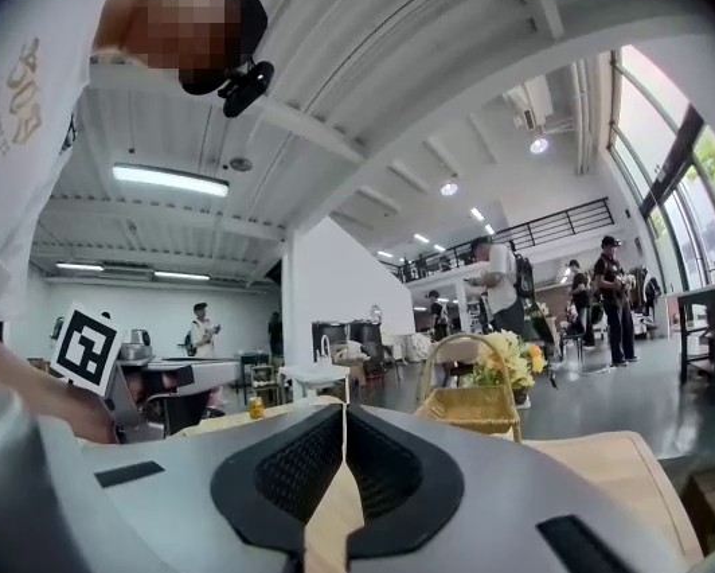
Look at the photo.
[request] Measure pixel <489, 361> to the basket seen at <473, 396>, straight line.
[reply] 0.3 feet
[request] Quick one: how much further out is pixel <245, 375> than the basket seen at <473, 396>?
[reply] 8.5 feet
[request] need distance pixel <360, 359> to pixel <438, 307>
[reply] 6.9 feet
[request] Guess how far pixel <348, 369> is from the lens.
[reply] 5.9 feet
